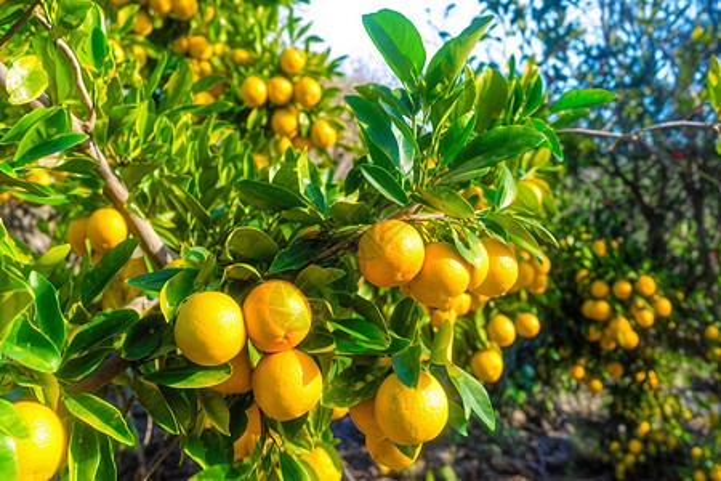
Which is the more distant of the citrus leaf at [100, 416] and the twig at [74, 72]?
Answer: the twig
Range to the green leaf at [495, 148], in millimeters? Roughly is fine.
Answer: 526 mm
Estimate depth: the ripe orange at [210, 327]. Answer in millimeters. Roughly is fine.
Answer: 470 mm
